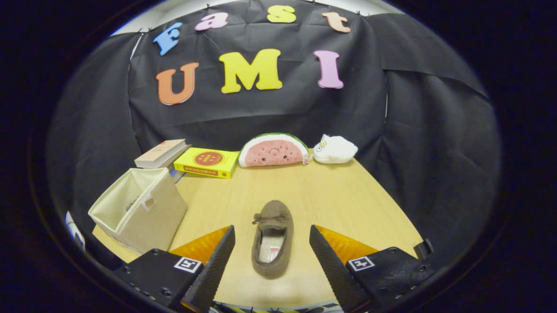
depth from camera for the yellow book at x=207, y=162 Looking through the camera, the yellow book at x=207, y=162 is about 58cm away.
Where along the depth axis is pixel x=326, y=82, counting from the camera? Looking through the camera, pixel x=326, y=82 is about 77cm away.
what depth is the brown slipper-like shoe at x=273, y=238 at The brown slipper-like shoe at x=273, y=238 has a depth from the camera of 29cm.
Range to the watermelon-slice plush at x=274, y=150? The watermelon-slice plush at x=274, y=150 lies at roughly 62cm from the camera.
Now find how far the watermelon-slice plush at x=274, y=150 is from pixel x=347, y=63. Taking depth into account, pixel x=347, y=63 and the watermelon-slice plush at x=274, y=150 are 78cm apart.
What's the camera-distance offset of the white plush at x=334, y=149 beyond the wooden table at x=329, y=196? The white plush at x=334, y=149 is farther from the camera than the wooden table at x=329, y=196 by 15cm.
